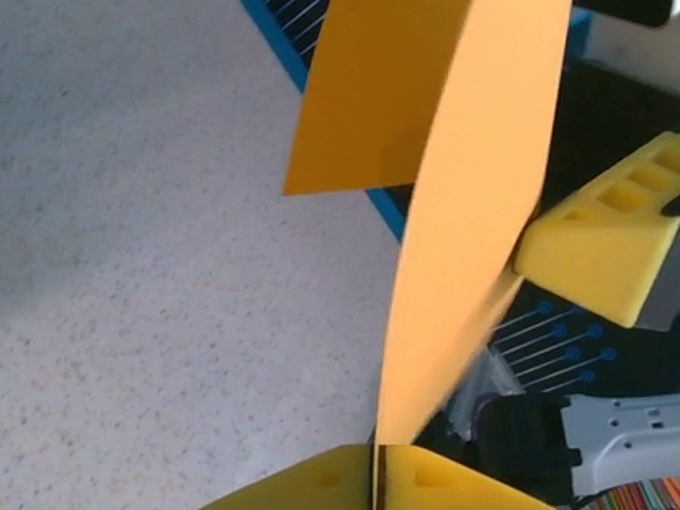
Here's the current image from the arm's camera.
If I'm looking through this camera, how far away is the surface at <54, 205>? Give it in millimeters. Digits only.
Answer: 403
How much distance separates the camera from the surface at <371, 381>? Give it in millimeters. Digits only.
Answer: 589
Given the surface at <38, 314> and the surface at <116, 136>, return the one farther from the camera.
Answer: surface at <116, 136>
